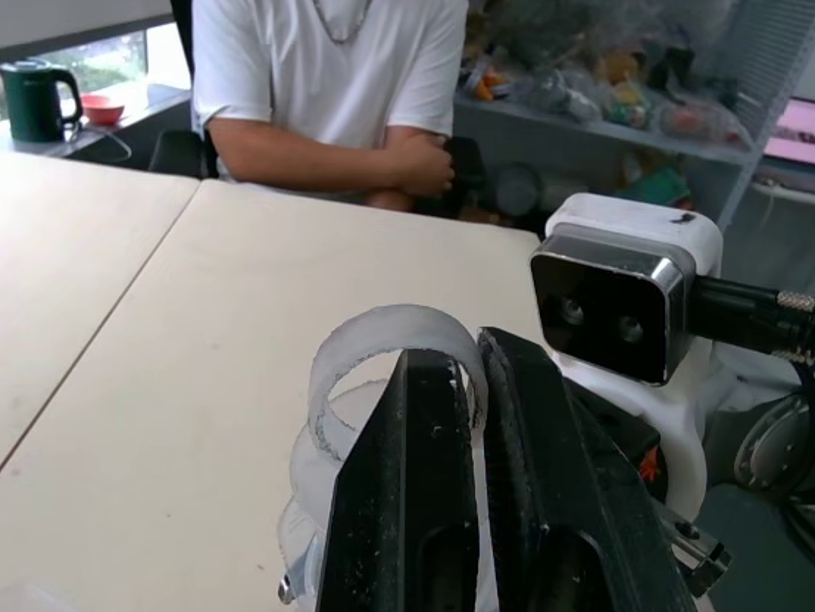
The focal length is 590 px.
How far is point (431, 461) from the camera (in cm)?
6.5
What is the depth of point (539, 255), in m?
0.155
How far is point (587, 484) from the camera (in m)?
0.064
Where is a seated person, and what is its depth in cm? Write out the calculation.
Position in the image: (333, 74)
Endpoints: (193, 76), (456, 80)
Apparent size = √((456 − 193)² + (80 − 76)²) = 263 px
True size ≈ 39.0 cm
Distance from the camera = focal length × true size ÷ apparent size = 590 × 39.0 ÷ 263 = 87.5 cm
